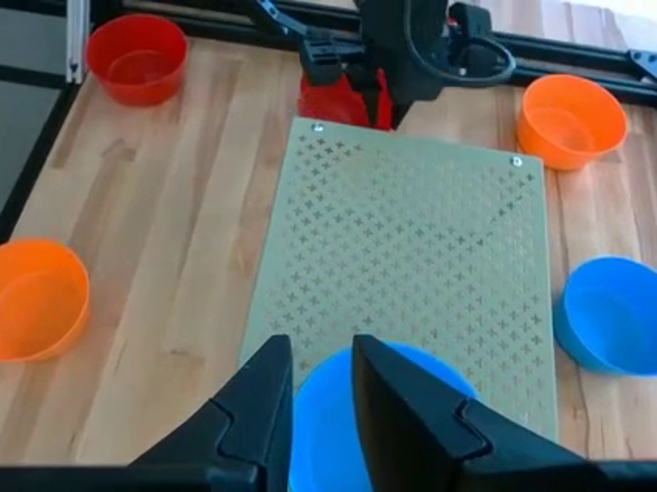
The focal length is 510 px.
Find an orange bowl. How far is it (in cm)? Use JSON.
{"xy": [24, 289], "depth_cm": 49.6}
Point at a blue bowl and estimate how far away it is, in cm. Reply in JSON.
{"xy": [330, 478], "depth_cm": 27.0}
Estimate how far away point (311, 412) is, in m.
0.28
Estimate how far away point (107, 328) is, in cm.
48.8
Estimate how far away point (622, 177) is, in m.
0.60
